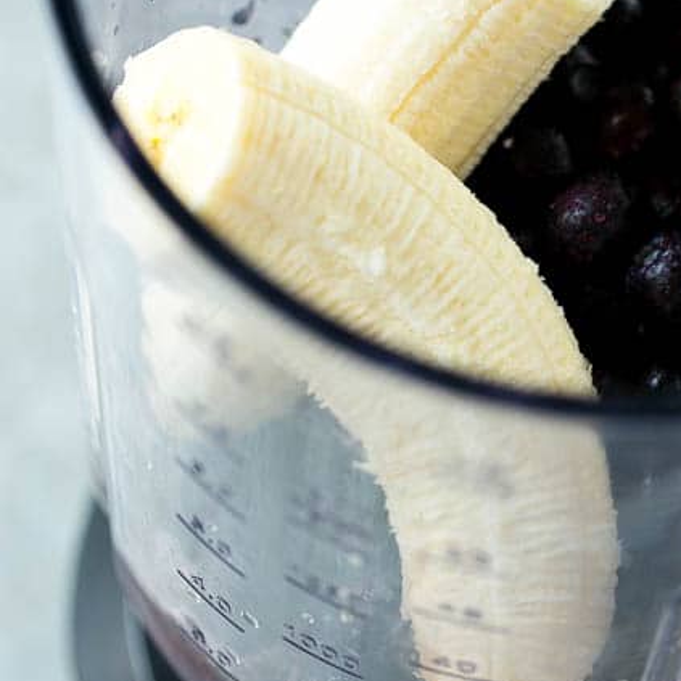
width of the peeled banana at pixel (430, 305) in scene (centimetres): 3.4
